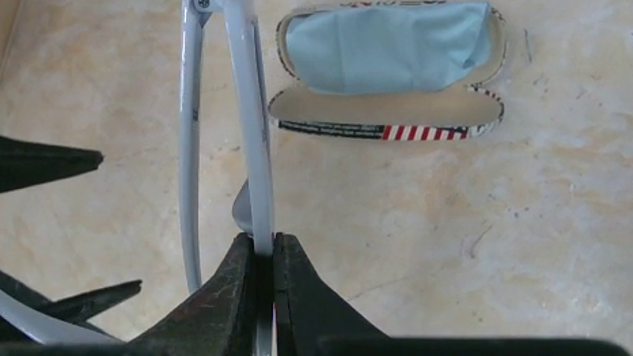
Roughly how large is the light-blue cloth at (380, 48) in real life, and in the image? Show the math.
Actual size ≈ 13.9 cm
Endpoints: (289, 53), (491, 44)
Apparent size = √((491 − 289)² + (53 − 44)²) = 202 px
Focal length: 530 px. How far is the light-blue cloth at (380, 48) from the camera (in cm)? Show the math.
Distance from the camera = focal length × actual size / apparent size = 530 × 13.9 / 202 = 36.5 cm
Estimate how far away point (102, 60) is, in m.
0.48
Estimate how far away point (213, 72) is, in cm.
44.8
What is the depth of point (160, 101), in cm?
46.1
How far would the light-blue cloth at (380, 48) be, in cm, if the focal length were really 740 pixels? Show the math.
Distance from the camera = focal length × actual size / apparent size = 740 × 13.9 / 202 = 50.9 cm
